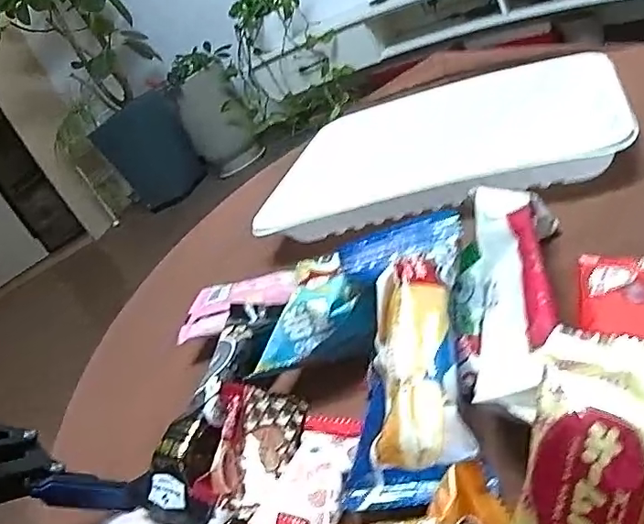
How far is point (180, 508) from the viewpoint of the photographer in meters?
0.239

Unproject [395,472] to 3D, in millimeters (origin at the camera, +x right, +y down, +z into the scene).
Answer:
(27, 80, 203)

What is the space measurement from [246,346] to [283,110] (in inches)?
85.37

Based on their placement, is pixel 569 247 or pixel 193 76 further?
pixel 193 76

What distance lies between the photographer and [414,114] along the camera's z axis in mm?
534

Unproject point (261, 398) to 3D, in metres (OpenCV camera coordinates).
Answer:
(-0.031, 0.066, 0.270)

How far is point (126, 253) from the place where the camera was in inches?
100.44

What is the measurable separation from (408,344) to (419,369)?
0.46 inches

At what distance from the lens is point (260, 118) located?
241.3cm

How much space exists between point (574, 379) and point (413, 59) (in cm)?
219.0

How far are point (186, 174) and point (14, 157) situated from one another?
1247 mm

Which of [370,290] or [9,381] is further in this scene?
[9,381]

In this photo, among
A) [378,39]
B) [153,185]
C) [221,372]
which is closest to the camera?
[221,372]

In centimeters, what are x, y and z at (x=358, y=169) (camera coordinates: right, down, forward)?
(2.9, -8.1, 48.5)

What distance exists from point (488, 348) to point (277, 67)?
2.215 meters

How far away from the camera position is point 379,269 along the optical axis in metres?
0.262

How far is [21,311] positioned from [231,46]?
71.44 inches

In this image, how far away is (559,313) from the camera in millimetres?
255

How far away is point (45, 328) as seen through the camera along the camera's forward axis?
242.9 centimetres

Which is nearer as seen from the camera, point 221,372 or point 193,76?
point 221,372

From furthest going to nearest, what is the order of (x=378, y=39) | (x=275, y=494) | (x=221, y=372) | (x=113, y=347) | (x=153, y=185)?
(x=153, y=185) > (x=378, y=39) > (x=113, y=347) > (x=221, y=372) > (x=275, y=494)

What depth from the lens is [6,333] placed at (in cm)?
277.1

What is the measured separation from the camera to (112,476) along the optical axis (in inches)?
12.83
